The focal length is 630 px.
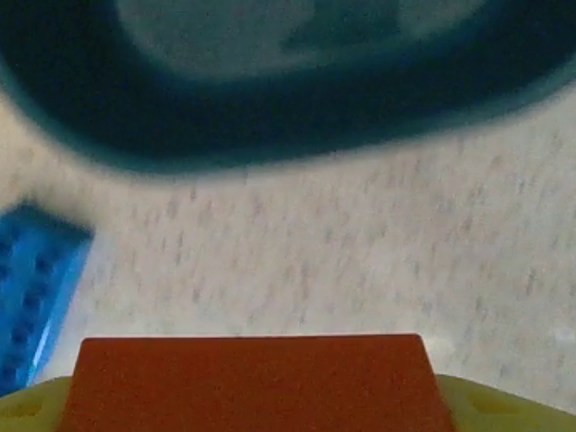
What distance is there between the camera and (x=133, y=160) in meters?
0.148

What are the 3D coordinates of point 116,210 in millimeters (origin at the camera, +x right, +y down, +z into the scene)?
(-64, -2, 231)

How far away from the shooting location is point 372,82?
0.622 feet

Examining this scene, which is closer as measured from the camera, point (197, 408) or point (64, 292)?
point (197, 408)

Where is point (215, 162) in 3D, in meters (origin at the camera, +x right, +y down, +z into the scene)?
(-0.017, -0.013, 0.145)

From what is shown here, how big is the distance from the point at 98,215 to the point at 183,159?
0.325 feet

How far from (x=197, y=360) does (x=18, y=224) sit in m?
0.157

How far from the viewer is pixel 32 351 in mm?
231

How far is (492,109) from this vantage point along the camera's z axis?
143 millimetres

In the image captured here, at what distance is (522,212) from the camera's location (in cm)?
21.6

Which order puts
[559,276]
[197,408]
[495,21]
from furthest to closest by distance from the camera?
[559,276] → [495,21] → [197,408]

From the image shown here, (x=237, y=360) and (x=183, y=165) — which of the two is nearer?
(x=237, y=360)

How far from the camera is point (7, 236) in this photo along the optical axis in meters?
0.214

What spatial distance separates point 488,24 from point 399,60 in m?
0.028

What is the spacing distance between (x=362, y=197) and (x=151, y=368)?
5.78 inches

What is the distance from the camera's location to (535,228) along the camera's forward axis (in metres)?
0.218

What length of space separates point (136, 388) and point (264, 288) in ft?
0.508

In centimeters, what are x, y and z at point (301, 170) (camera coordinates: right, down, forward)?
(0.5, -1.6, 22.0)

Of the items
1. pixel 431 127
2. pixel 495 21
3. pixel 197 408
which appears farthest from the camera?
pixel 495 21

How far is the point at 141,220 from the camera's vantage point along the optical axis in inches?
9.10

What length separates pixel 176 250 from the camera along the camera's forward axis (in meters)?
0.233

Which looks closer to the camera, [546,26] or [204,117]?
[546,26]

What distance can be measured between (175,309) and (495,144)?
0.428 feet
